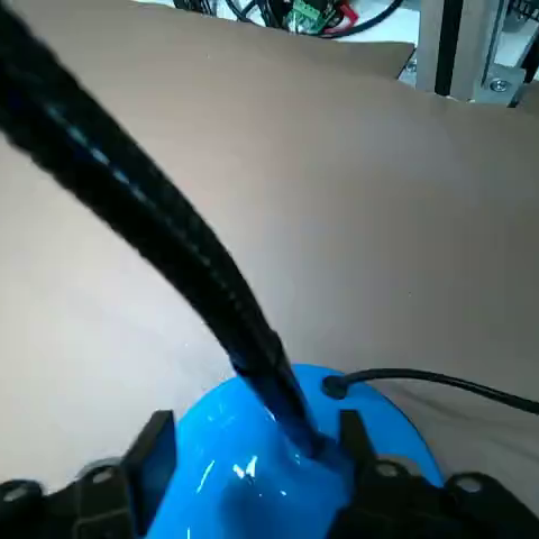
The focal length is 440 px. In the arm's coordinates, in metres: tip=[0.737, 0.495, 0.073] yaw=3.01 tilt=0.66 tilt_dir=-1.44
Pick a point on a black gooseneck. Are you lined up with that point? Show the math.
Black gooseneck: at (185, 247)
Spot straight below the gripper: (286, 443)
Offset right in the picture ≈ 0.018 m (as if seen from straight overhead; perspective puts the point's pixel left of the landing spot)
Offset up in the picture ≈ 0.004 m
Picture right, in the arm's axes = (cos(yaw), sin(yaw)) = (cos(3.01), sin(3.01)) = (-0.991, 0.131)
Picture up, in the arm's axes = (-sin(yaw), cos(yaw)) = (-0.131, -0.991)
Move = offset right * picture right + offset up * picture up = 0.018 * (-0.991, 0.131) + 0.004 * (-0.131, -0.991) = (-0.018, -0.002) m
Goal = tip + move = (0.737, 0.495) + (-0.018, -0.002) = (0.719, 0.493) m
Distance to move = sqrt((-0.018)^2 + (-0.002)^2) = 0.018 m
Lined up (within 0.02 m)? 0.018 < 0.02, so yes
